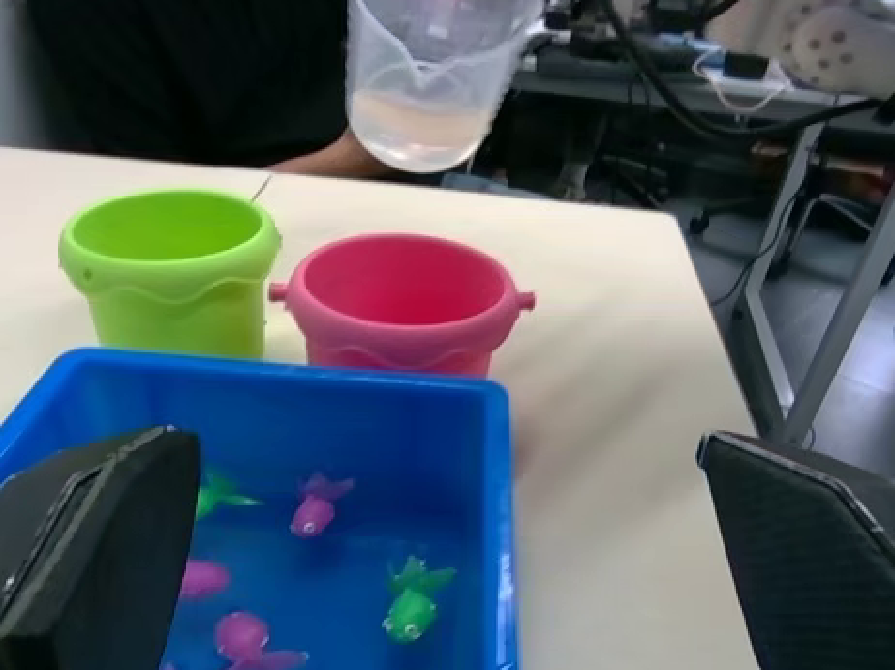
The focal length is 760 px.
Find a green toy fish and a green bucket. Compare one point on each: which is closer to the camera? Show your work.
Green toy fish: at (411, 614), depth ≈ 26.9 cm
Green bucket: at (169, 281), depth ≈ 35.9 cm
Comparison: 26.9 < 35.9
Closer: green toy fish
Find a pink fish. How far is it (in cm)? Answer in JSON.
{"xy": [320, 494], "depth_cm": 32.8}
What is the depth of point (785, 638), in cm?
8.0
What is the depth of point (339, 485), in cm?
33.0
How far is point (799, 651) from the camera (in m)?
0.077
